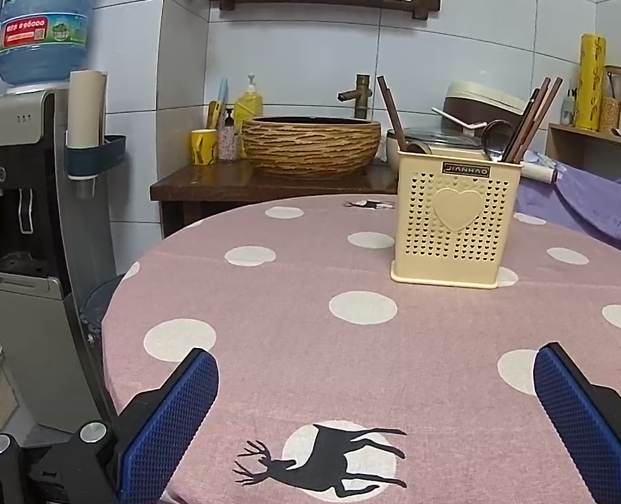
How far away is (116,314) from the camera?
381 millimetres

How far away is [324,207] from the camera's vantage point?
2.462 feet

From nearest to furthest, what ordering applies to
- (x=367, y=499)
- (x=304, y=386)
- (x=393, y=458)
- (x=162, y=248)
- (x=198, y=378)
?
(x=198, y=378) < (x=367, y=499) < (x=393, y=458) < (x=304, y=386) < (x=162, y=248)

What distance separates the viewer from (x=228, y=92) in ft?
4.117

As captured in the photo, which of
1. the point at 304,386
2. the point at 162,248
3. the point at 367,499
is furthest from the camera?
the point at 162,248

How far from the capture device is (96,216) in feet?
3.088

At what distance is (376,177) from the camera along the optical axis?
3.353 ft

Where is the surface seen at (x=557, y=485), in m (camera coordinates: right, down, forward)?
(0.146, 0.152, 0.180)

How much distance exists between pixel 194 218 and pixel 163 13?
54.1cm

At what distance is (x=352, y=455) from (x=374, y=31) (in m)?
1.301

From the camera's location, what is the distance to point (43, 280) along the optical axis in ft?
2.540

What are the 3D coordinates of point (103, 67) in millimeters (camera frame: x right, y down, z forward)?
(-575, -474, 867)

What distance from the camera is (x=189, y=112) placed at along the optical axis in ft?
3.786

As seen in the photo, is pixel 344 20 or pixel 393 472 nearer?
pixel 393 472

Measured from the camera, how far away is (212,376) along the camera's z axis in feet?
0.368

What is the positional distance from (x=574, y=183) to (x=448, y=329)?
755 millimetres

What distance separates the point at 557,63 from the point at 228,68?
1228 millimetres

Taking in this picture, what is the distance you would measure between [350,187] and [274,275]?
48.4 cm

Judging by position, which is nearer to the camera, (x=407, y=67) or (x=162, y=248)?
(x=162, y=248)

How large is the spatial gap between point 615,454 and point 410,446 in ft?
0.652

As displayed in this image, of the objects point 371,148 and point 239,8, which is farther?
point 239,8

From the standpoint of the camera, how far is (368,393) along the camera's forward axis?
0.285m

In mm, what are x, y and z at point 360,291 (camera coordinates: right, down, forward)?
(56, 44, 440)
